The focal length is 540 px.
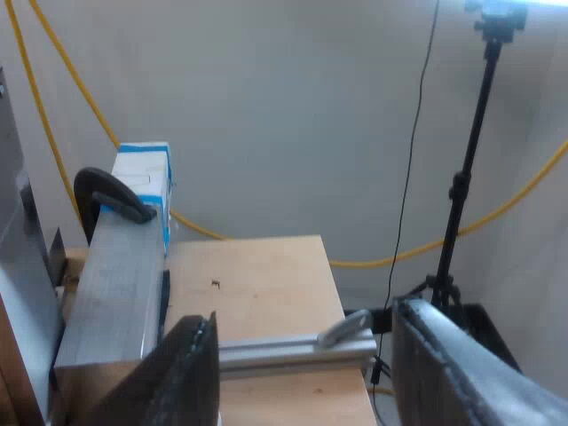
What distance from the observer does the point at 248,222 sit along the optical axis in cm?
141.5

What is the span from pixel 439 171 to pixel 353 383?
94.3 cm

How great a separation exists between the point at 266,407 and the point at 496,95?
1043mm

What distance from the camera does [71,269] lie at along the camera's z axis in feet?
2.393

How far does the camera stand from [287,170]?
1.353 m

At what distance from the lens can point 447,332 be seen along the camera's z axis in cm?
9.9

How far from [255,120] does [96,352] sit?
2.818 feet

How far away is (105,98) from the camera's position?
1.206 m

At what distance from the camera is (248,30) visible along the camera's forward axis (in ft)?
3.814

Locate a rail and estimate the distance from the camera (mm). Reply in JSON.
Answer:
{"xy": [284, 350], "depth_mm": 569}

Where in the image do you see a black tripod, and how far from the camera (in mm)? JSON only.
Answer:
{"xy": [459, 187], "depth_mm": 1191}

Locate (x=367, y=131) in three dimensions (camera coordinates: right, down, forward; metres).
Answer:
(0.185, -0.222, 1.322)

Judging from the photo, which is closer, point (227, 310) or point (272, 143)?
point (227, 310)

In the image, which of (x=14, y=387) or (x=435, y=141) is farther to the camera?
(x=435, y=141)

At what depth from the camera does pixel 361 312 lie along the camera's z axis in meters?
0.575

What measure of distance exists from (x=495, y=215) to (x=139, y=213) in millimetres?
1020

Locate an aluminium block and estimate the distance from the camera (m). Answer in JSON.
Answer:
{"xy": [111, 284], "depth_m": 0.587}

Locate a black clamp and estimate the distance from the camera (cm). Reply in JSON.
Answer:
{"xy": [106, 200], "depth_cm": 70.8}

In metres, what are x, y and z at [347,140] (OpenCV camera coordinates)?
(0.136, -0.202, 1.329)

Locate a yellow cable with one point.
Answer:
(47,127)

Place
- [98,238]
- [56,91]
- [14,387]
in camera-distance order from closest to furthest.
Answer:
[14,387], [98,238], [56,91]

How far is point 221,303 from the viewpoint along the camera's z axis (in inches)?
26.86
